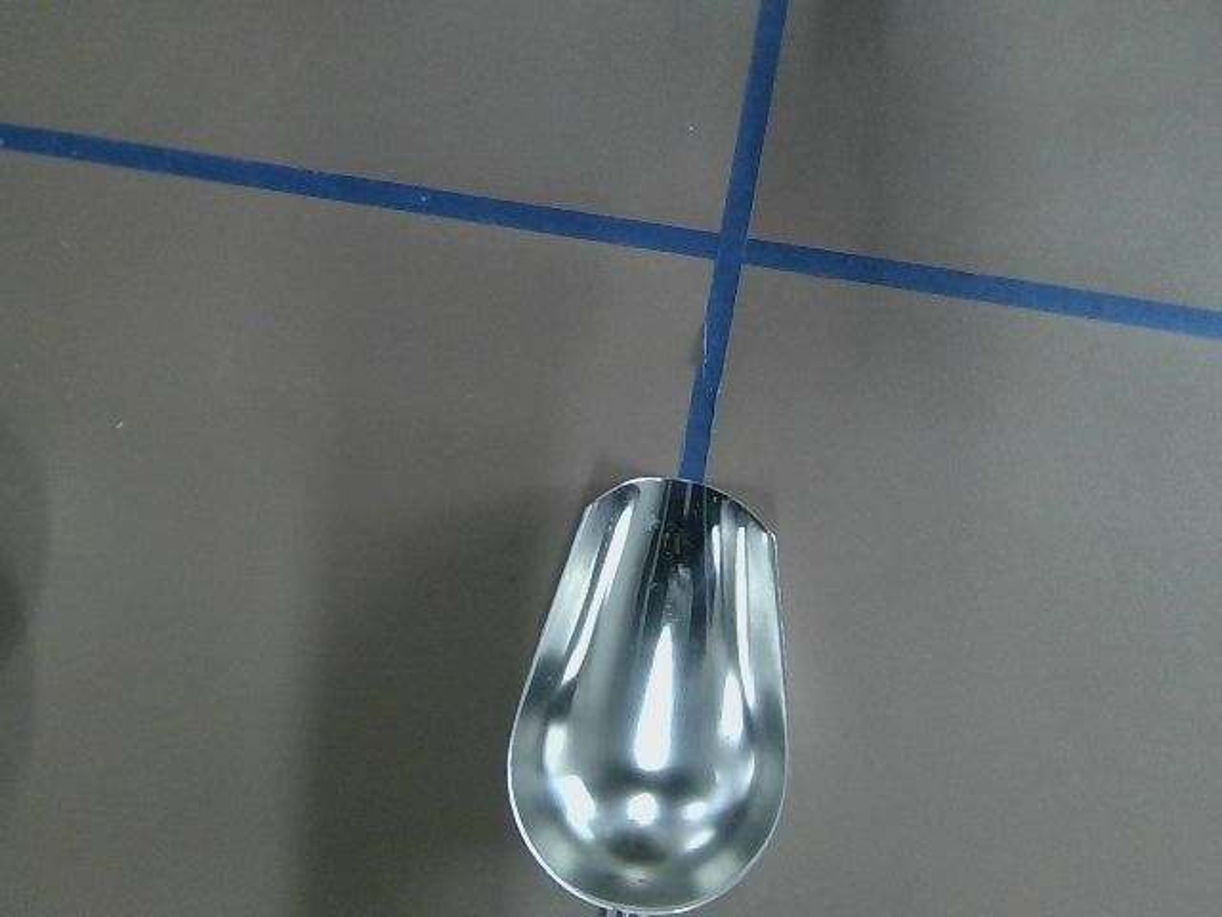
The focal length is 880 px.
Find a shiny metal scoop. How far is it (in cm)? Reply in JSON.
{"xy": [646, 746], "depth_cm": 31.5}
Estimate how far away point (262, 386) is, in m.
0.341
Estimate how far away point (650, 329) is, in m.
0.332
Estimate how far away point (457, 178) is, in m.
0.333
